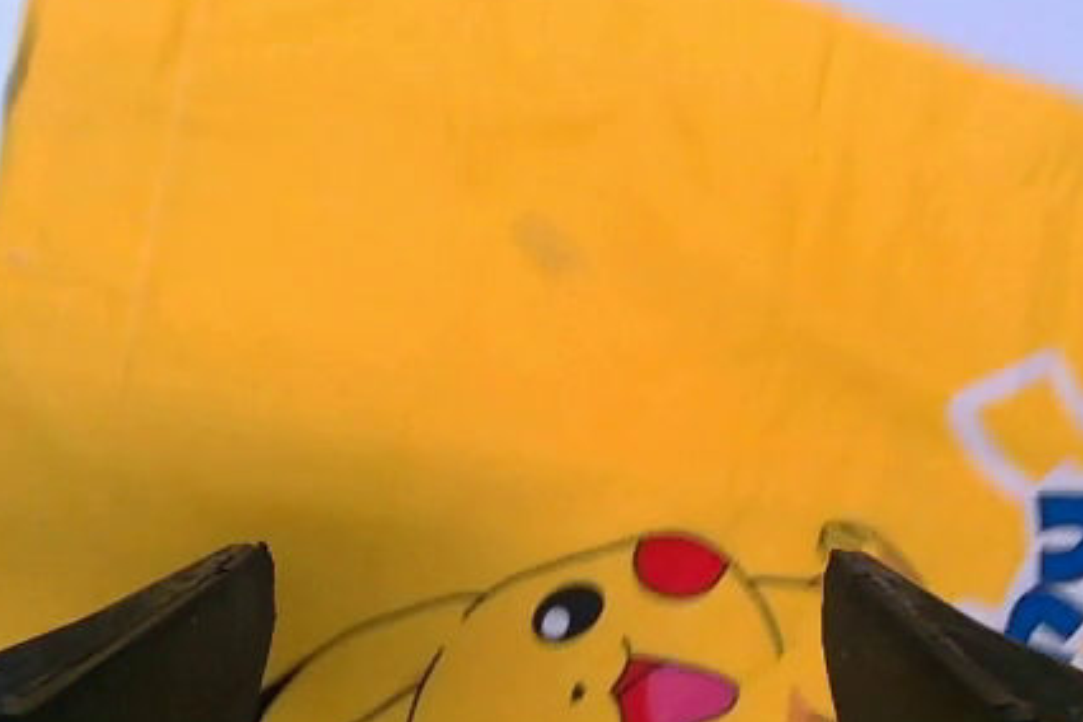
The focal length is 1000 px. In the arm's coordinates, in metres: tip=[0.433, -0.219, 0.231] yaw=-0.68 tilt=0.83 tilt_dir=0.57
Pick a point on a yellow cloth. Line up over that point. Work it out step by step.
Yellow cloth: at (453, 240)
Spot straight below the gripper: (367, 444)
Offset right in the image ≈ 0.031 m
Offset up in the image ≈ 0.071 m
Image right, in the arm's axes = (cos(yaw), sin(yaw)) = (cos(-0.68), sin(-0.68)) = (0.778, -0.629)
Image up, in the arm's axes = (-sin(yaw), cos(yaw)) = (0.629, 0.778)
Move = offset right * image right + offset up * image up = 0.031 * (0.778, -0.629) + 0.071 * (0.629, 0.778) = (0.069, 0.036) m
Target = tip + move = (0.433, -0.219) + (0.069, 0.036) = (0.502, -0.183) m
Distance to move = sqrt(0.069^2 + 0.036^2) = 0.078 m
Lined up before moving (within 0.02 m)? 0.078 >= 0.02, so no
